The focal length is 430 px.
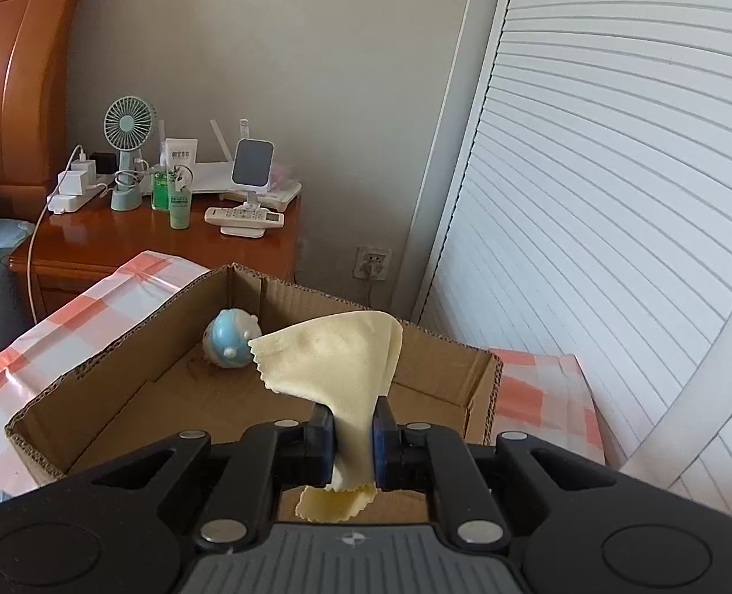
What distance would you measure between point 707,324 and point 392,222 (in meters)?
0.806

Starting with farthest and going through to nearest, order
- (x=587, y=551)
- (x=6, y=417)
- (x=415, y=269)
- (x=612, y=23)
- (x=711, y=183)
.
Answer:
(x=415, y=269) > (x=612, y=23) > (x=711, y=183) > (x=6, y=417) > (x=587, y=551)

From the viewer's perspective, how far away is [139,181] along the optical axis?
73.5cm

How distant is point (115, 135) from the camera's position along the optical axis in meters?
0.657

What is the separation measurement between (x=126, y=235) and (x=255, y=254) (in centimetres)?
22.9

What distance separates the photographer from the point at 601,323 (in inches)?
17.42

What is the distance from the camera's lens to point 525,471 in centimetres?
7.3

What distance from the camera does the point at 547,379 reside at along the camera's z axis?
1.422 feet

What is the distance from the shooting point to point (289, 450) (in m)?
0.092

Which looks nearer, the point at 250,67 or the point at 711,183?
the point at 711,183

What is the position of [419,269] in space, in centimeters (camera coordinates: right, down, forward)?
(13.4, -6.9, 108.5)

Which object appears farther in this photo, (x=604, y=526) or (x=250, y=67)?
(x=250, y=67)

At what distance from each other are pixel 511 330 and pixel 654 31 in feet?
1.569

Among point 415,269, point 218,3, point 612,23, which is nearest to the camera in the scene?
point 612,23

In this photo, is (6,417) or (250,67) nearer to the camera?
(6,417)

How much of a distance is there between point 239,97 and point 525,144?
586 mm

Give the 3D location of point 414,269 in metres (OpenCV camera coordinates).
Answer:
(0.122, -0.070, 1.088)

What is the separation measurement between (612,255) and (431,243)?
2.065 feet

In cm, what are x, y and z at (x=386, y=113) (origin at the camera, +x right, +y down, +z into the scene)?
(4.7, -39.9, 88.9)

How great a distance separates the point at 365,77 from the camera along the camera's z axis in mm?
841

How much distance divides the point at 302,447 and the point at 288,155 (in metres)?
0.908

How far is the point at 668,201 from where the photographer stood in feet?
1.138

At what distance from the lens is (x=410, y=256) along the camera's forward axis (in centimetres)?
107.2
